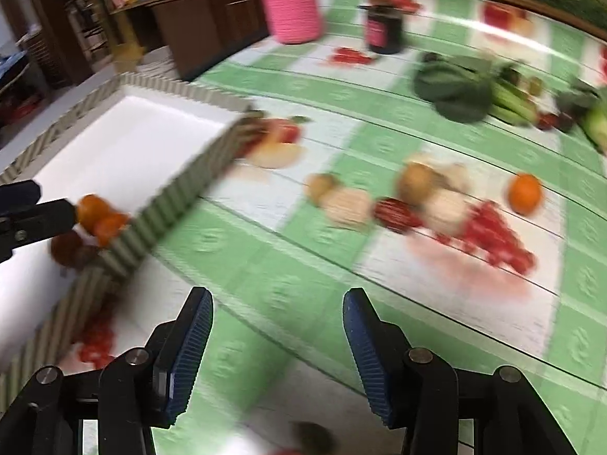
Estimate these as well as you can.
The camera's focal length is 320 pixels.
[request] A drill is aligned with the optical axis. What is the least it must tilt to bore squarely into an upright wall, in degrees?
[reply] ~53°.
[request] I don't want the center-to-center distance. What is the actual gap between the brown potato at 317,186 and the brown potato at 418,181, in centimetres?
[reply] ~3.9 centimetres.
